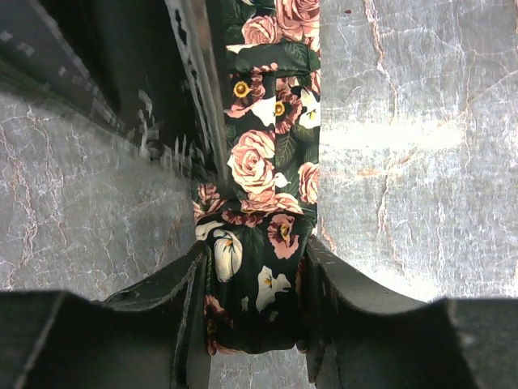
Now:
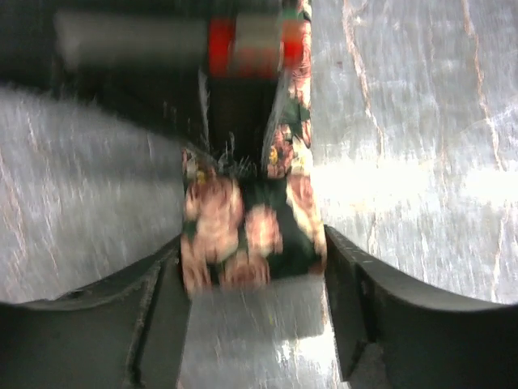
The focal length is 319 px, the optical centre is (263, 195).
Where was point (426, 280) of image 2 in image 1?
[440, 254]
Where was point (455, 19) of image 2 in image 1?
out of view
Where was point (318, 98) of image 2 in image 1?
[323, 55]
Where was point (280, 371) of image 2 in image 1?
hidden
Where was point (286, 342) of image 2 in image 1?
hidden
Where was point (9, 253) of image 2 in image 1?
[23, 229]
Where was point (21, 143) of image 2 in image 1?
[21, 121]
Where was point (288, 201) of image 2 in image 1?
moved
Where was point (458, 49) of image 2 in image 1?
out of view
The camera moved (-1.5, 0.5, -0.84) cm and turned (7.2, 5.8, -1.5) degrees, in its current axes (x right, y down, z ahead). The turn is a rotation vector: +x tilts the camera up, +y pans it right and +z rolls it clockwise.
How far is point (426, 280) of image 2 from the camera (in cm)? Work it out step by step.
Same point in image 1: (440, 254)
Lens distortion: small
Without the rotation = (440, 254) rotated by (-7.2, -5.8, 1.5) degrees = (403, 297)
Shift in x = 403 - 426 = -23 px
Pixels from centre = 403 - 263 = 140 px
Depth = (focal length × move right - pixels from centre × move ahead) / shift = (319 × (-1.5) - 140 × (-0.84)) / (-23) = (-478.5 - (-117.6)) / (-23) = -360.9 / (-23) = 15.7 cm
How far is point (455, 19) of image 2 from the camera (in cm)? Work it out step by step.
Same point in image 1: out of view, so can't triangulate
Depth by eye ≈ 18.2 cm
